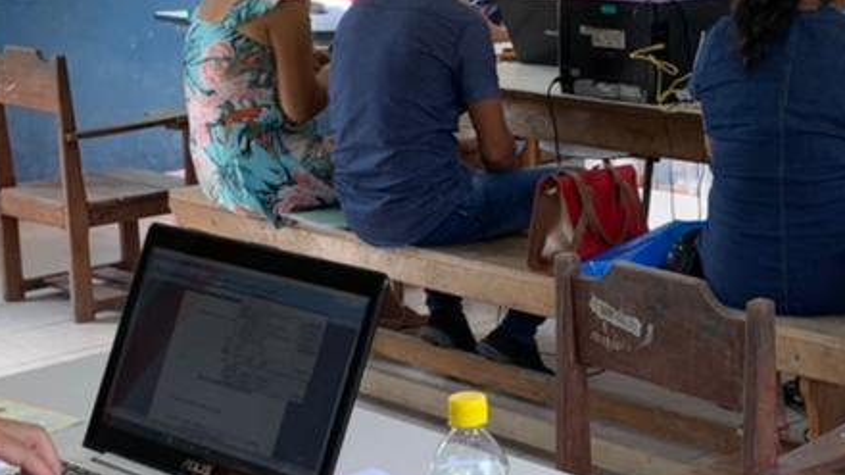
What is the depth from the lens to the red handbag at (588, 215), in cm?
415.2
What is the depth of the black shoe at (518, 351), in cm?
448.8
